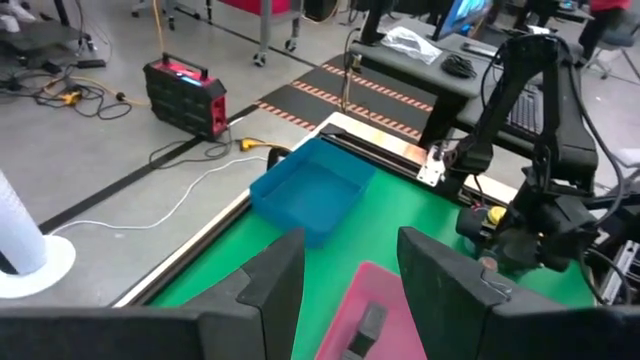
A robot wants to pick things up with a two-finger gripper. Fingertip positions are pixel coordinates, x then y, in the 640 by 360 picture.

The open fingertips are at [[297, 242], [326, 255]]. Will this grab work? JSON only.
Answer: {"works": false, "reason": "misses"}

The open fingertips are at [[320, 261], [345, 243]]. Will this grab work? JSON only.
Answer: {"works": false, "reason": "misses"}

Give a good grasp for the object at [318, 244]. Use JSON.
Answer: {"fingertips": [[303, 240], [337, 240]]}

